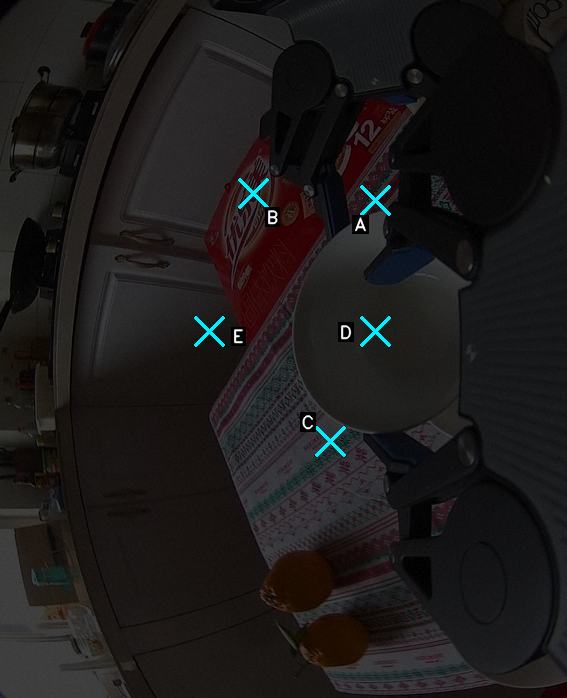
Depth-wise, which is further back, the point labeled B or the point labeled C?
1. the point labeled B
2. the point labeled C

1

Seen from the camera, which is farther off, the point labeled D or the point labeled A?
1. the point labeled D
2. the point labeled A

2

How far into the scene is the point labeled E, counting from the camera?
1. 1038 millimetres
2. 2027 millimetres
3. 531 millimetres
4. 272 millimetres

1

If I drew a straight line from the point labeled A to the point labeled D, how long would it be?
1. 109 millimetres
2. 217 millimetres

2

